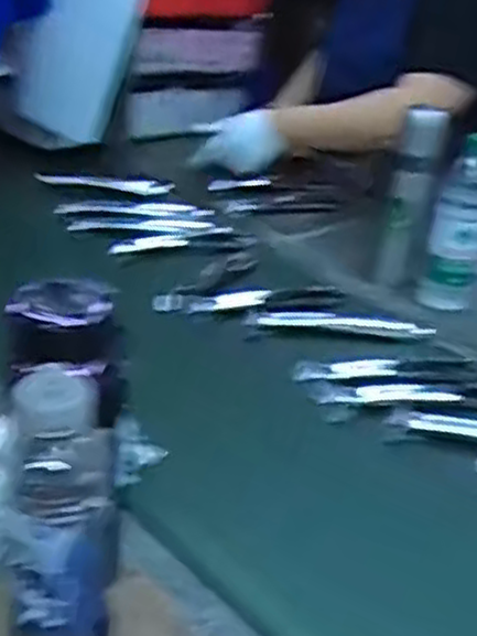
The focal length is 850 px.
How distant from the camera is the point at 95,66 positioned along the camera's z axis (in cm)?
140.3

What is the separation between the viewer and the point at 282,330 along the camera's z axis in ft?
3.35

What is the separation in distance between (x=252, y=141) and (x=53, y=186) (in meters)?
0.33

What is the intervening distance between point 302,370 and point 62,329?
16.83 inches

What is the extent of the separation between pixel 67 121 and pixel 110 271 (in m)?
0.42

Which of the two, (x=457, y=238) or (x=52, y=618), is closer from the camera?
(x=52, y=618)

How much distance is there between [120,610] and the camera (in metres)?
0.59

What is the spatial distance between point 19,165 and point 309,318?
0.59m

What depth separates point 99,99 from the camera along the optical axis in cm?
142.7

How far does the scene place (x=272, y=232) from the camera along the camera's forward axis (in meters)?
1.33

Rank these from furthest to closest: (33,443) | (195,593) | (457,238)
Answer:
(457,238) > (195,593) > (33,443)

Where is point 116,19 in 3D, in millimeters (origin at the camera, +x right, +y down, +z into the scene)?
(-196, -471, 1376)

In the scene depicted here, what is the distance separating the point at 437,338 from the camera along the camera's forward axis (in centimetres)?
106.0

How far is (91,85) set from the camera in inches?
55.82

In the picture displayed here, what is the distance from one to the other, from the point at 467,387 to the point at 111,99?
819 millimetres

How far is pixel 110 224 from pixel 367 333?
1.358 ft

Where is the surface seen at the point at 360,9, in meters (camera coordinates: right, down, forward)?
(0.213, -0.540, 1.554)

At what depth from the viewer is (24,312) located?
0.54m

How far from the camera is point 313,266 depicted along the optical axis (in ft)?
4.22

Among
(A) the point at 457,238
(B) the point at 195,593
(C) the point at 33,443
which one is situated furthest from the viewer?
(A) the point at 457,238

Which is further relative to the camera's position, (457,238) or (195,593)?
(457,238)

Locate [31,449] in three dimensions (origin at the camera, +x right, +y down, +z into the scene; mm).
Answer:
(-122, 77, 490)
